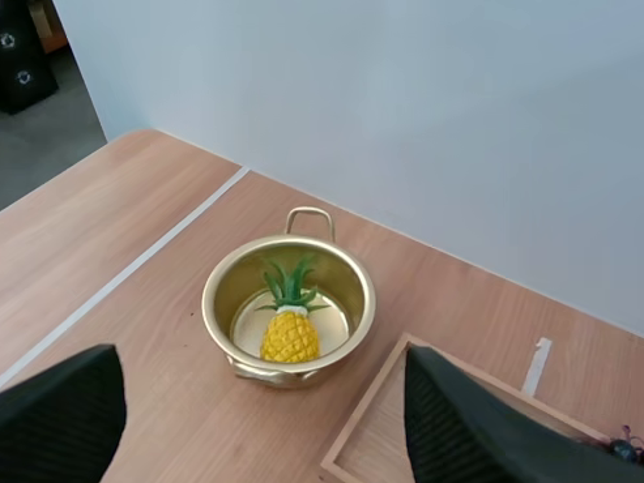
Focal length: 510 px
Q1. does the leaves at pixel x=289, y=282 sit closer to the lens than point x=235, y=477 does
Return JSON.
A1. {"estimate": false}

Q2. Could you figure out which of point x=30, y=153 and point x=486, y=363 is farther away? Return JSON.
A2. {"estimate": "point x=30, y=153"}

Q3. Relative to point x=324, y=384, how far back does point x=120, y=145 sit? Use cm. Return JSON.
A3. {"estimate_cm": 27.3}

Q4. Tell me the distance from the viewpoint to point x=128, y=357. Use cm. Return JSON.
A4. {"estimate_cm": 52.4}

Q5. What depth does the camera see point x=123, y=204 at? Use cm. Return JSON.
A5. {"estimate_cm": 68.7}

Q6. Estimate, in the real 3D scene, the distance from the leaves at pixel x=289, y=282 to point x=123, y=204. Use cm. Return JSON.
A6. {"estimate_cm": 29.6}

